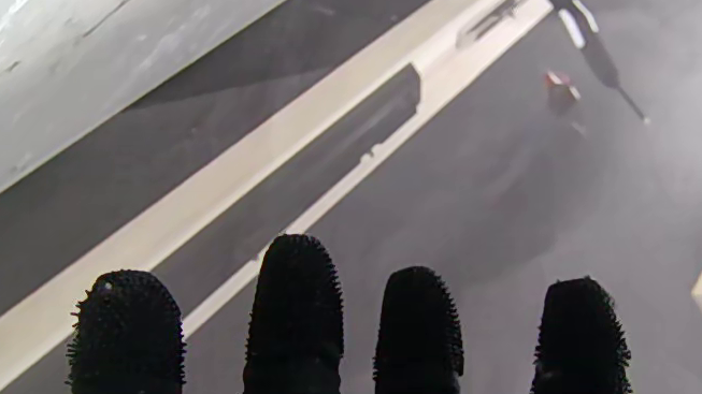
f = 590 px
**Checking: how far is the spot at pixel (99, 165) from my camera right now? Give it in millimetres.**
Approx. 506 millimeters.

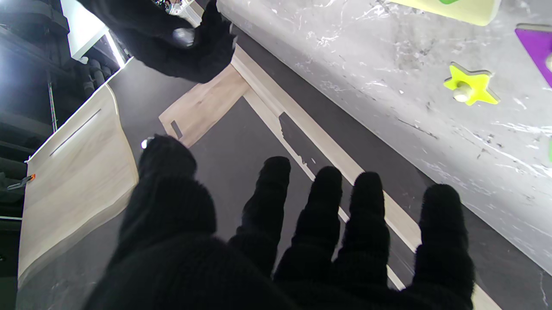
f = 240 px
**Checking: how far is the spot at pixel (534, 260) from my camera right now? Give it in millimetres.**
Approx. 309 millimeters.

